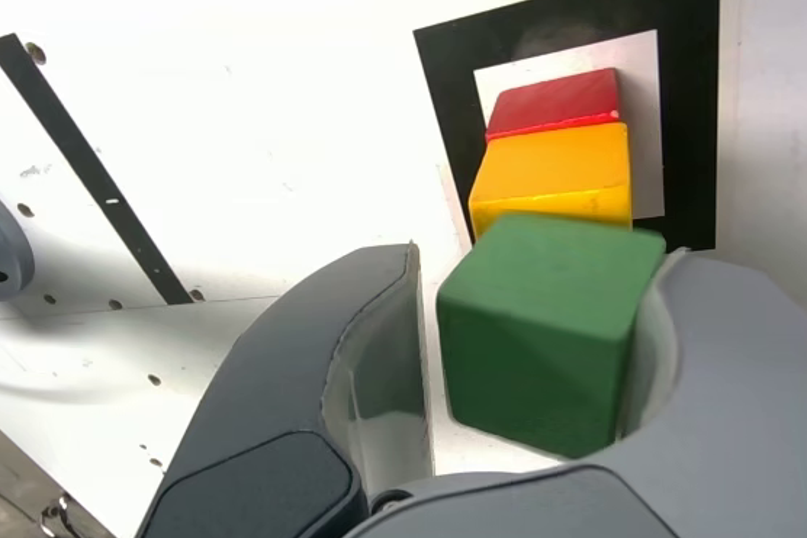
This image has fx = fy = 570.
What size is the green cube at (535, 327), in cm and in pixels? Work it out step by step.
Real size ~ 5.3 cm
Edges: (506, 437), (565, 219)
Size in the image = sqrt((565 - 506)**2 + (437 - 219)**2) = 226 px
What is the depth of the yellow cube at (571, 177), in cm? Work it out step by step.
Real size ~ 4.1 cm
Edges: (473, 185), (628, 173)
Size in the image = sqrt((628 - 473)**2 + (185 - 173)**2) = 155 px
Depth = focal length * real size / size in the image = 570 * 4.1 / 155 = 15.1 cm
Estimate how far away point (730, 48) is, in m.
0.179
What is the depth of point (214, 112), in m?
0.240
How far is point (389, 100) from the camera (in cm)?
21.8
